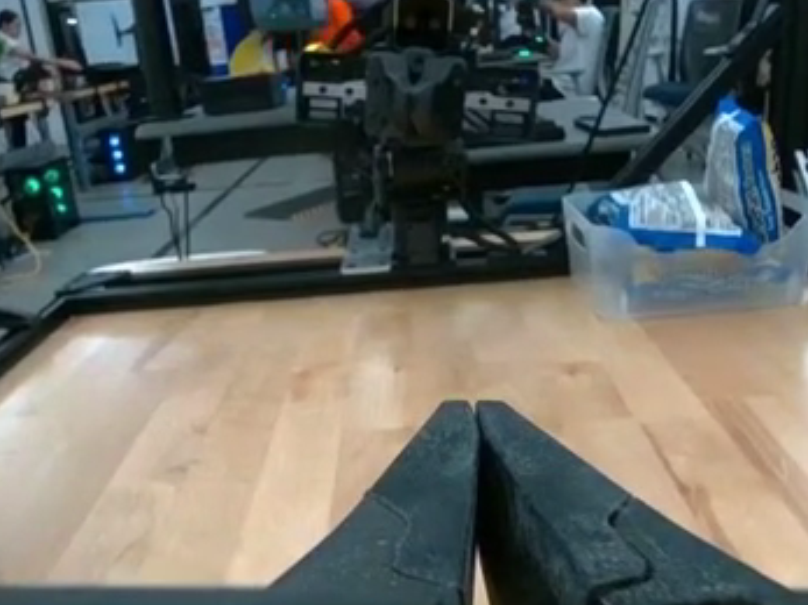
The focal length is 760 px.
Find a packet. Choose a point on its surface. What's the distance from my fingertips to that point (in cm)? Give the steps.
Where the fingertips would meet: pixel (478, 449), depth ~ 11.0 cm
Packet: pixel (741, 171), depth ~ 61.6 cm
Ahead = object depth - fingertip depth = 61.6 - 11.0 = 50.6 cm
Right of the fingertips ~ 26.2 cm
Down from the fingertips ~ -13.9 cm
Total distance = sqrt(ahead**2 + right**2 + down**2) = sqrt(50.6**2 + 26.2**2 + (-13.9)**2) = 58.7 cm
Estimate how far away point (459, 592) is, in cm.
6.0
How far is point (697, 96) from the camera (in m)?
0.72
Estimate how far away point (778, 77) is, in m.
0.70
